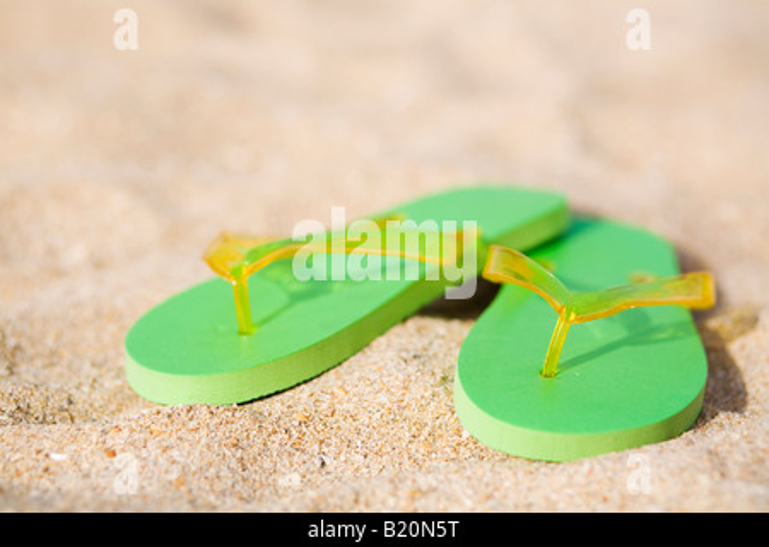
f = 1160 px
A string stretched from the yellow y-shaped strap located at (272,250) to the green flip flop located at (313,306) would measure 3 cm.
